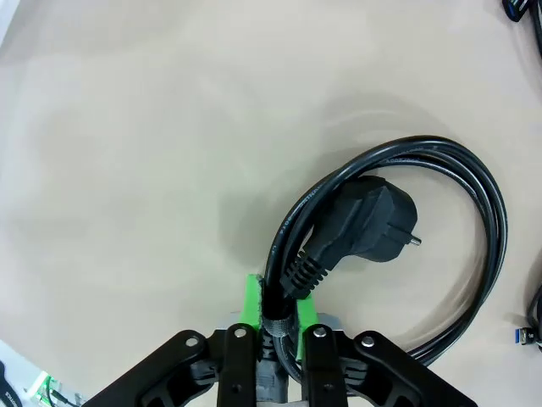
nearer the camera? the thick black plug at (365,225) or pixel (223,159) The thick black plug at (365,225)
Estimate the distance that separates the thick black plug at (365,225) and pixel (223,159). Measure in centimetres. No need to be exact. Roughly 8 cm
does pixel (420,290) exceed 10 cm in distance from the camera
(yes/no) Yes
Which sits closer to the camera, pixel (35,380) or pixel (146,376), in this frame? Pixel (146,376)
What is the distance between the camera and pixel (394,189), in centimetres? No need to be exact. Roughly 12 cm
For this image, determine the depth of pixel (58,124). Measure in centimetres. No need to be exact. Roughly 15 cm
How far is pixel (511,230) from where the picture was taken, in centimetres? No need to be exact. Roughly 15 cm
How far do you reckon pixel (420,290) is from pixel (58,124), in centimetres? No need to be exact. Roughly 25 cm
